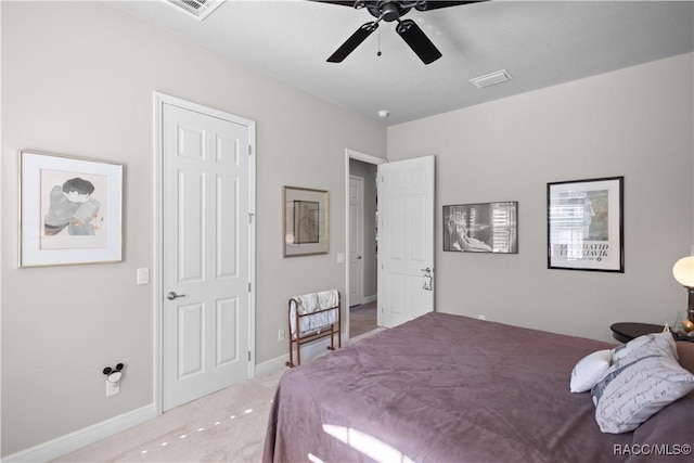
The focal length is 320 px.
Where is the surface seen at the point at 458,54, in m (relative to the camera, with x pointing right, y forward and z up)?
(0.97, 2.84, 1.55)

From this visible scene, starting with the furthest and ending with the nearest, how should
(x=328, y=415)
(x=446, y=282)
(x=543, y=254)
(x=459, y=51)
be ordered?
(x=446, y=282) > (x=543, y=254) > (x=459, y=51) > (x=328, y=415)

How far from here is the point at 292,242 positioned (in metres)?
3.54

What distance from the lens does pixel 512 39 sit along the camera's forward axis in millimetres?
2607

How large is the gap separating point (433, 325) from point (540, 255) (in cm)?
187

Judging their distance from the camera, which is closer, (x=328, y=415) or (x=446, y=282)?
(x=328, y=415)

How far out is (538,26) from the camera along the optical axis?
2.45 m

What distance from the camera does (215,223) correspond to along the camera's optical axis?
2.86 meters

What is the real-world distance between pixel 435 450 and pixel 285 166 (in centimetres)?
291

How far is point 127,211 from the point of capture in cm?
234

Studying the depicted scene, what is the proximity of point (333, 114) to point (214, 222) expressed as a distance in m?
2.06

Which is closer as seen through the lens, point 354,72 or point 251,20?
point 251,20

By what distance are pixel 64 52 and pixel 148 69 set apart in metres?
0.49

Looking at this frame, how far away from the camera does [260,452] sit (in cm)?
208

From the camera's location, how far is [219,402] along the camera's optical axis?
8.77 feet

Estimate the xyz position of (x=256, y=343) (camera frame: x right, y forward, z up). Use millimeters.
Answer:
(-889, 3178, -1096)

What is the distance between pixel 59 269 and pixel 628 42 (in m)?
4.54

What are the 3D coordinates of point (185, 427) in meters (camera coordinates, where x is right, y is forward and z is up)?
(-1.16, 2.33, -1.41)

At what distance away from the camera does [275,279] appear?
3365 millimetres

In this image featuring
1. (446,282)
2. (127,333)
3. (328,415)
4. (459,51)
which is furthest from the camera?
(446,282)

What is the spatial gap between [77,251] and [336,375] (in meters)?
1.87

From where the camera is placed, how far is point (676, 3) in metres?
2.19

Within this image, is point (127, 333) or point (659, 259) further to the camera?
point (659, 259)
